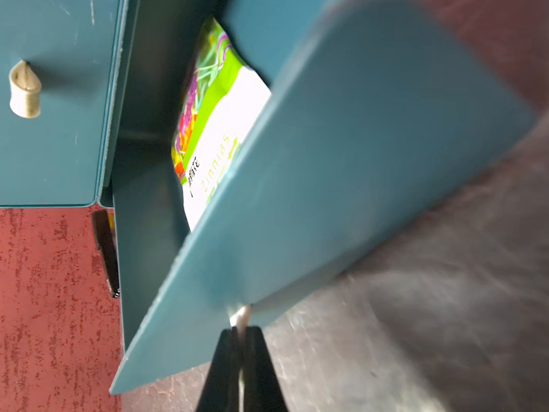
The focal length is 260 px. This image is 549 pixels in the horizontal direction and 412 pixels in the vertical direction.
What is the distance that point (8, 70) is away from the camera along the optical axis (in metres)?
0.101

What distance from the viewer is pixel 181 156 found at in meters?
0.199

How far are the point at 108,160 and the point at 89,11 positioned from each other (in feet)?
0.275

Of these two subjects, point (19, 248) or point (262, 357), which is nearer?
point (262, 357)

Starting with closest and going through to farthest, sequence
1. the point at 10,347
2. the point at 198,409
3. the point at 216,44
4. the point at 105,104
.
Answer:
the point at 198,409
the point at 105,104
the point at 216,44
the point at 10,347

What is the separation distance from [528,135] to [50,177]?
0.219m

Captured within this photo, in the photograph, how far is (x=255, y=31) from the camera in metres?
0.137

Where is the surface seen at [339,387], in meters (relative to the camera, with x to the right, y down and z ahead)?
(0.026, 0.070, 0.117)

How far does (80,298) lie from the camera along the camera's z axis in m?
0.533

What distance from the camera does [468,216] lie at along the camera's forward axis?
84 mm

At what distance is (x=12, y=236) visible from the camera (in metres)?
0.489

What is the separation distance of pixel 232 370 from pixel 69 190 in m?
0.165

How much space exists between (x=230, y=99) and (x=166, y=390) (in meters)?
0.297

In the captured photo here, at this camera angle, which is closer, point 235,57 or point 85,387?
point 235,57

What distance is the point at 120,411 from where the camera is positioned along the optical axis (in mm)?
519

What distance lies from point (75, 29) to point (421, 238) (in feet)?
0.514

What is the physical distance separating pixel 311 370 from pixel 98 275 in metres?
0.616

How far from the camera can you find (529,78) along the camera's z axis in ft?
0.242

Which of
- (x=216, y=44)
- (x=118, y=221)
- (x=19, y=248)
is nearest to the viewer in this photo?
(x=216, y=44)

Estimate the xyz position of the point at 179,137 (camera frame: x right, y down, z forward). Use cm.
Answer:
(-7.8, -5.1, 20.3)

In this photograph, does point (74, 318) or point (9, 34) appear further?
point (74, 318)

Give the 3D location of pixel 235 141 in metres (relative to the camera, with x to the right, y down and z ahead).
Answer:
(-0.023, -0.035, 0.150)

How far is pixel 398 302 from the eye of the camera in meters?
0.099
